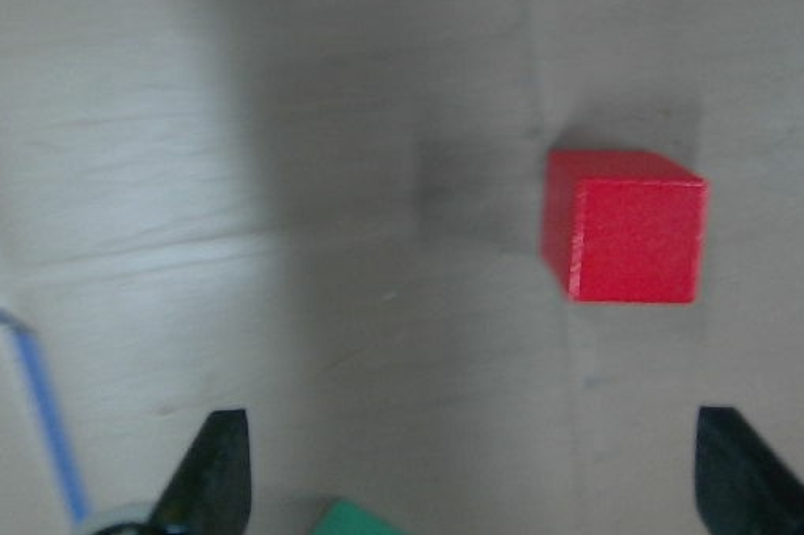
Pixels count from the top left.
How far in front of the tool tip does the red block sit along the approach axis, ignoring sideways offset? 4.8 inches
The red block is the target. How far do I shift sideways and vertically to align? right by 2.5 inches, then up by 1.0 inches
